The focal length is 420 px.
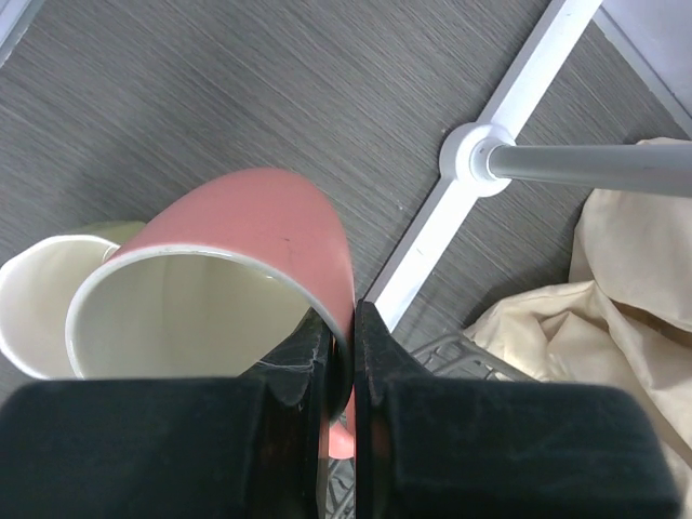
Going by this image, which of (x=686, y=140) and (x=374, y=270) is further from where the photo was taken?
(x=686, y=140)

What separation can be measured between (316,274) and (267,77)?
244 millimetres

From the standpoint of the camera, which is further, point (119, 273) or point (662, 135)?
point (662, 135)

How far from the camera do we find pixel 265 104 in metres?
0.312

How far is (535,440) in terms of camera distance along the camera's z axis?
1.24 inches

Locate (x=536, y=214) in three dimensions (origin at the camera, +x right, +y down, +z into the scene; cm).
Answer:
(17.2, -4.2, 38.0)

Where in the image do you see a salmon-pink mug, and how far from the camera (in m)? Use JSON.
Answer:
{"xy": [238, 292], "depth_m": 0.179}

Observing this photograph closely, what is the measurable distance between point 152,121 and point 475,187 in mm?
244

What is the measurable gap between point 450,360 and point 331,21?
30.1cm

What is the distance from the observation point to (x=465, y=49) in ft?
1.100

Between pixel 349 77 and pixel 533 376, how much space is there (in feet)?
1.013

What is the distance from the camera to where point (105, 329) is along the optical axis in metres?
0.128

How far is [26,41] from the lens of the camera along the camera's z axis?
0.894 feet

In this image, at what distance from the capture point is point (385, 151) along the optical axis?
33.9cm

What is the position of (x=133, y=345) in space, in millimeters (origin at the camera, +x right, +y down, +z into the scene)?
(-70, 28, 139)

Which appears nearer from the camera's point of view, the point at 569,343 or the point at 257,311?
the point at 257,311

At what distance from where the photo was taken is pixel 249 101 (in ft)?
1.016

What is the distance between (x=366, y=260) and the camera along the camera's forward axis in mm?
354
